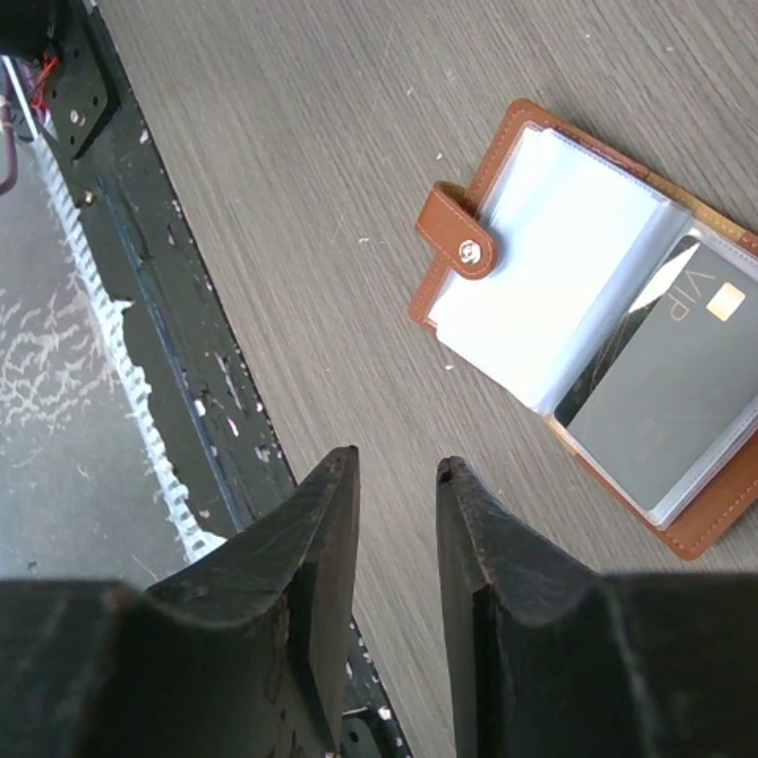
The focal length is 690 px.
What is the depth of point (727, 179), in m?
0.235
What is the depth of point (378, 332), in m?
0.341
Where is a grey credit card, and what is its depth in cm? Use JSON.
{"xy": [708, 351], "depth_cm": 23.0}
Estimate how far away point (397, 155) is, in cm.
32.0
